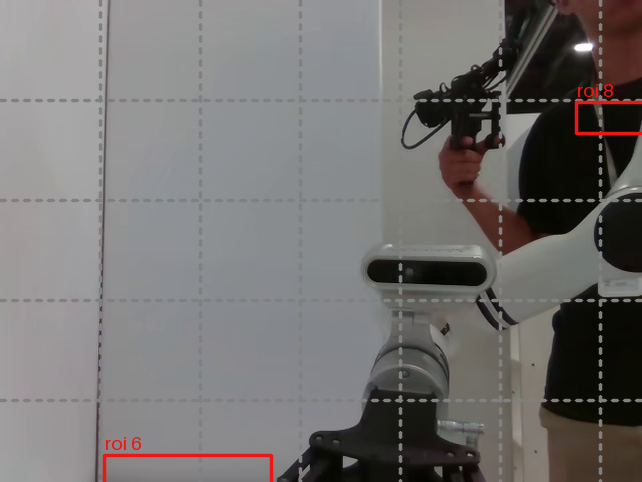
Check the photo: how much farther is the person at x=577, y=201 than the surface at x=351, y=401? 239 mm
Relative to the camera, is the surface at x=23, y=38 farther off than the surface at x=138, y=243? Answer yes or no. no
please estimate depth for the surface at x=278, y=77 879 mm
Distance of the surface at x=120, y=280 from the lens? 865 mm
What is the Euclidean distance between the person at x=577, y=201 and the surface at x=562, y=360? 293 mm
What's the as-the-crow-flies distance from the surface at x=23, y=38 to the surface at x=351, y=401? 606 mm
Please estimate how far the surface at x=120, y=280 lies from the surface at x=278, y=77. 365 mm
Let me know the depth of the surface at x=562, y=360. 1124 mm
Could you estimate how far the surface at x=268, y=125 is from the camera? 873 mm
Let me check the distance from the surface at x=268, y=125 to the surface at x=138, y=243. 249 mm
